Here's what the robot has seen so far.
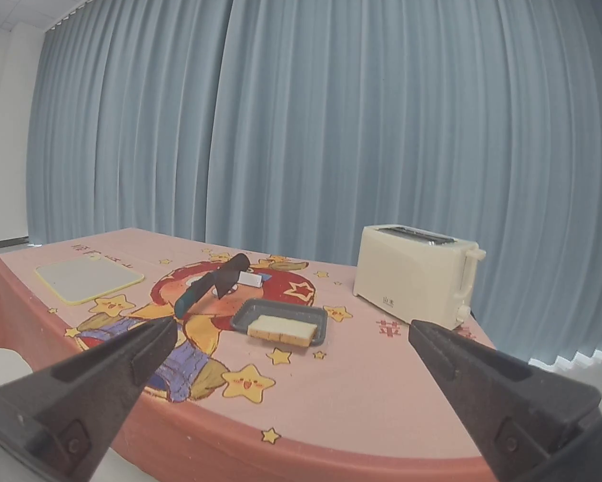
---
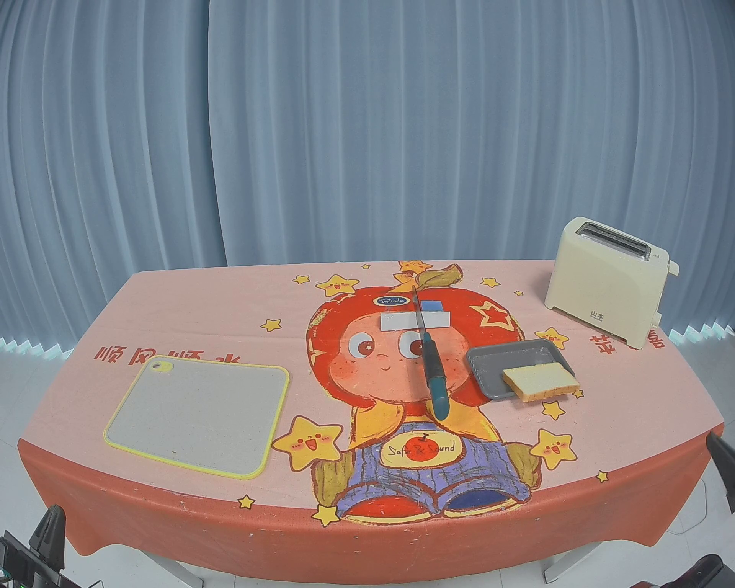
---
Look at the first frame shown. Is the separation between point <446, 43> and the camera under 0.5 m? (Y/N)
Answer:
N
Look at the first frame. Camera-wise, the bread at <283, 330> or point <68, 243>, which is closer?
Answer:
The bread at <283, 330> sits closer.
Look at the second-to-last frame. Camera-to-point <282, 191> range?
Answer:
It's roughly 1.248 m from the lens.
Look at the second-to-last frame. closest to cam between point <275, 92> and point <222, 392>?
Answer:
Point <222, 392>, by the look of it.
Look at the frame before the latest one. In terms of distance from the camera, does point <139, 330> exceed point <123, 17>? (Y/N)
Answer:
N
